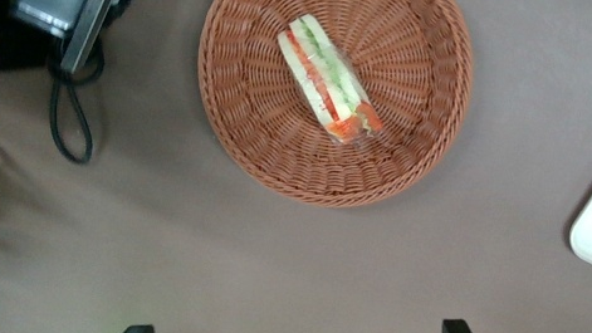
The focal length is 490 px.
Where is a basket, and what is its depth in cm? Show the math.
Position in the image: (383, 8)
Endpoints: (199, 68), (470, 68)
Size in the image = 470 - 199 = 271 px
Actual size ≈ 29.1 cm
Depth = focal length * actual size / size in the image = 490 * 29.1 / 271 = 52.6 cm
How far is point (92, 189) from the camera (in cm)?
62.8
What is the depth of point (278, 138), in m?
0.585
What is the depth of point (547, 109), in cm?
58.1
